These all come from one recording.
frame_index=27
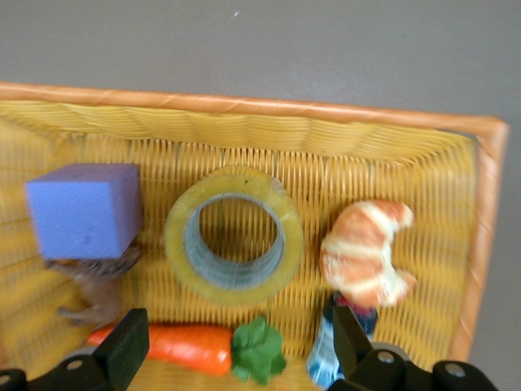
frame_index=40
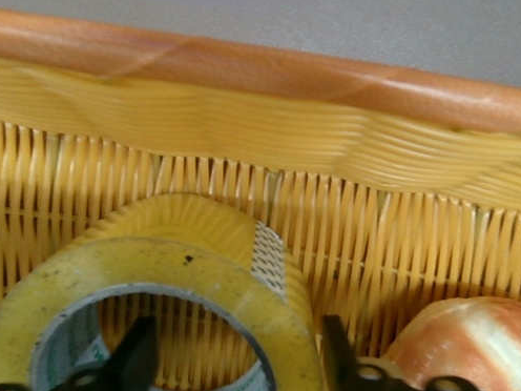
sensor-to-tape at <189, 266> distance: 12 cm.
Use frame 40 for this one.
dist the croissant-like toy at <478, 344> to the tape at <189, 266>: 10 cm.
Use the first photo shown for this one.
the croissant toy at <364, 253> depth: 25 cm.
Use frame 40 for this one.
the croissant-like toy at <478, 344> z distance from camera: 14 cm.
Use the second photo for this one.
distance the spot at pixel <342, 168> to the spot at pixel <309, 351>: 6 cm.
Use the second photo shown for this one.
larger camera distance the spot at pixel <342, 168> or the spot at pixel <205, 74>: The spot at pixel <342, 168>.
